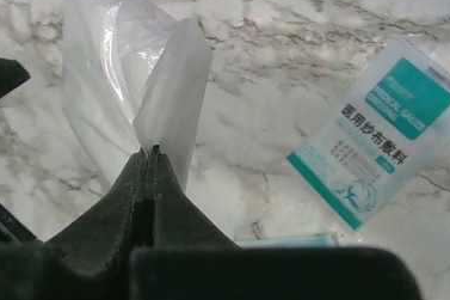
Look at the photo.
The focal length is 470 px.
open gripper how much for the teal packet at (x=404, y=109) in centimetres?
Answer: 5.7
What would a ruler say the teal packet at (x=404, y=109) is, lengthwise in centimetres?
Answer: 9.9
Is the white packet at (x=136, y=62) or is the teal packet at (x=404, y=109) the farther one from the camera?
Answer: teal packet
